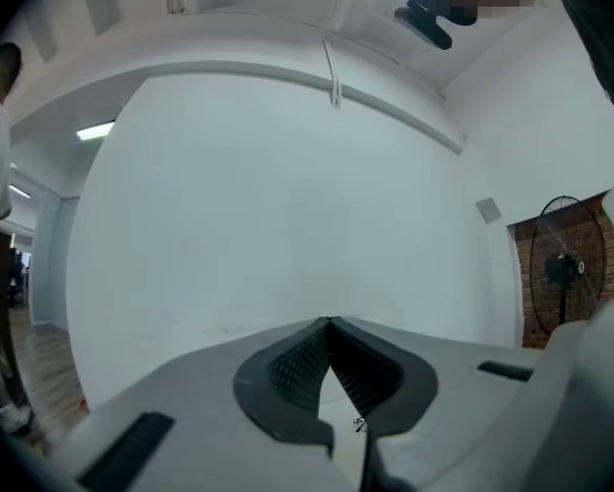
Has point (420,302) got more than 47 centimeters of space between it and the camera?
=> yes
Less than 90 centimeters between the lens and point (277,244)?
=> yes
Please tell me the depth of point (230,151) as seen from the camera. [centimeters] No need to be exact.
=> 51 centimeters
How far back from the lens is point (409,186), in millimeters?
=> 702 millimeters
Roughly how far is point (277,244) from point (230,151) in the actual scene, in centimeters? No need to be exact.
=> 37 centimeters
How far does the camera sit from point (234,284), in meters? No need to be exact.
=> 0.46 meters
